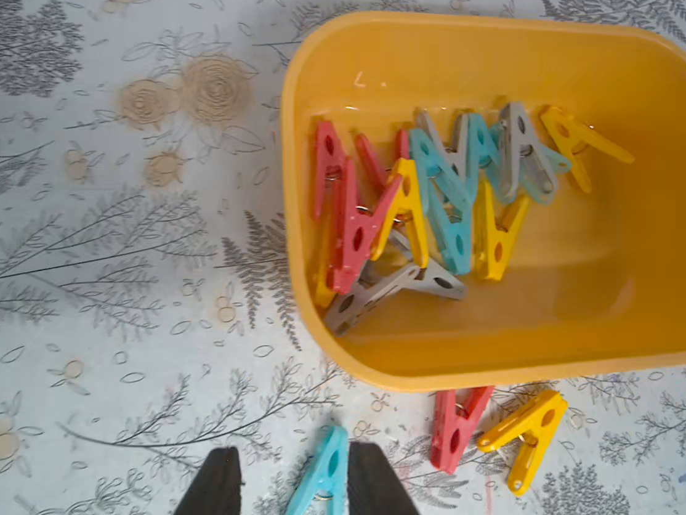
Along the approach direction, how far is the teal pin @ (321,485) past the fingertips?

Estimated 0.068 meters.

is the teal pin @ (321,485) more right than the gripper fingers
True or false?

True.

